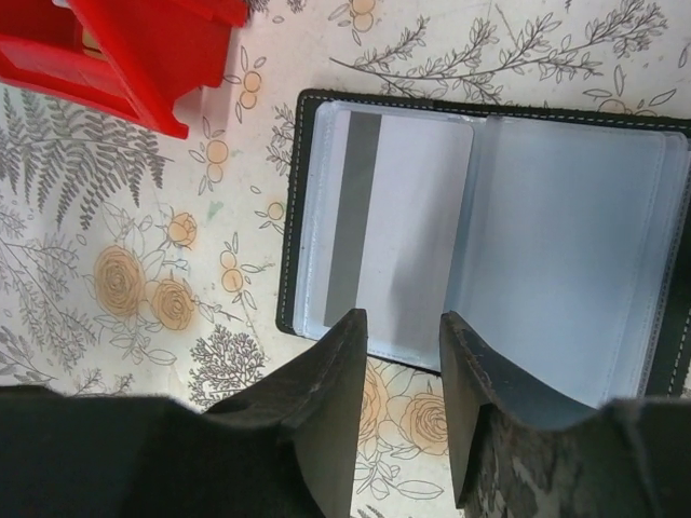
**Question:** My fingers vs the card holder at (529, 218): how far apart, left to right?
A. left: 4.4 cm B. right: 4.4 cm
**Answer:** B

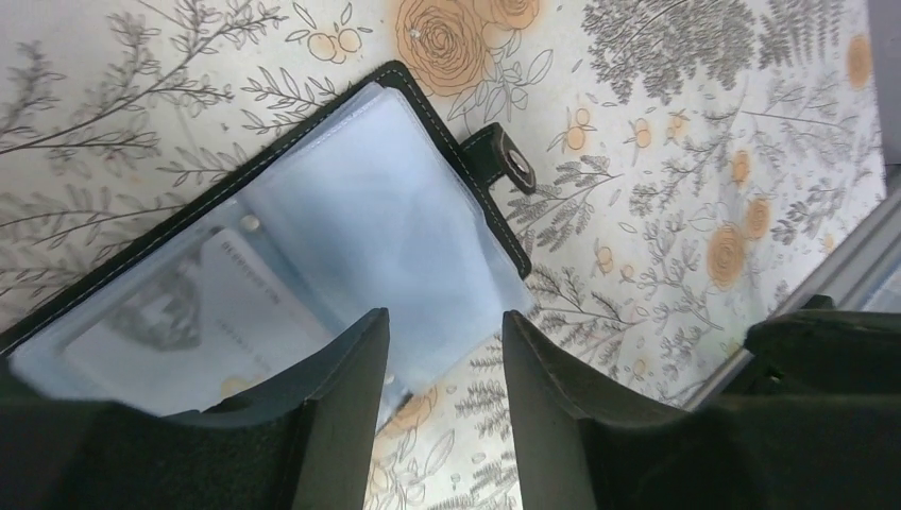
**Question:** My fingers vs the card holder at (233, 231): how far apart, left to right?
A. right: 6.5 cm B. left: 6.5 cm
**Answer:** B

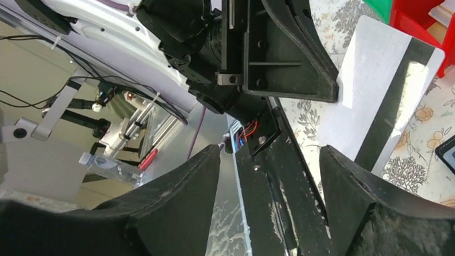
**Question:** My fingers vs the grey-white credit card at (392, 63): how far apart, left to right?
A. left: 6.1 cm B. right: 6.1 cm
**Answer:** B

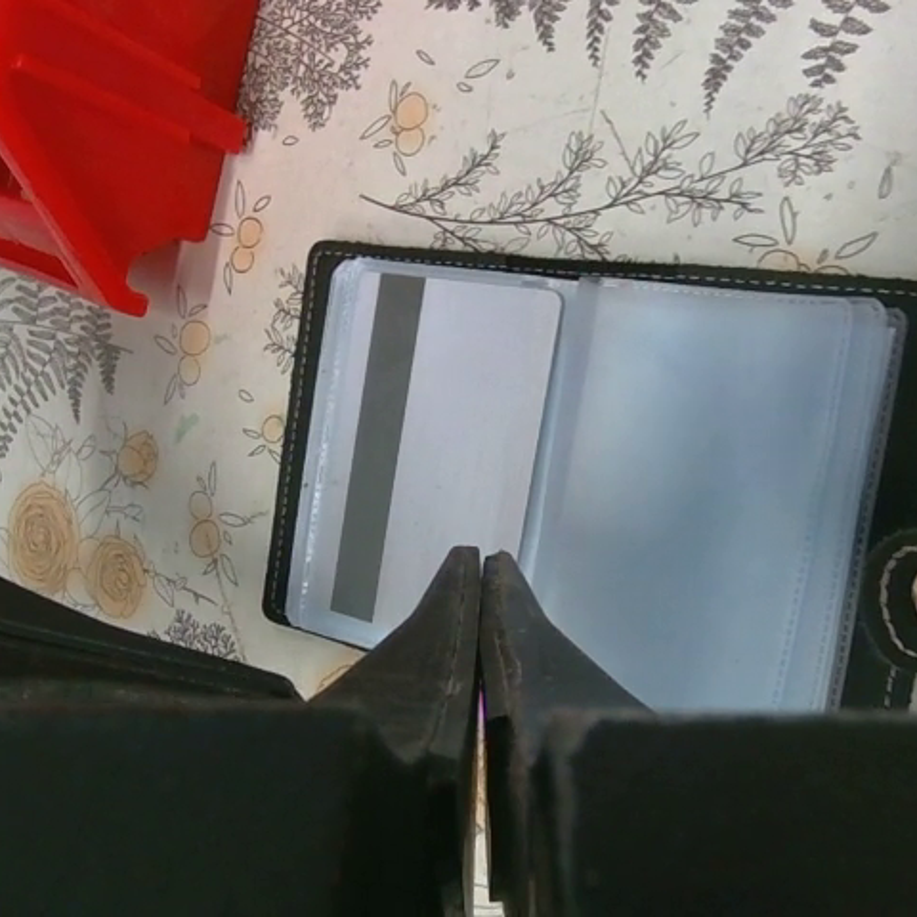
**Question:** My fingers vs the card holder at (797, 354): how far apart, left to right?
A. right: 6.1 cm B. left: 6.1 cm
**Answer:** A

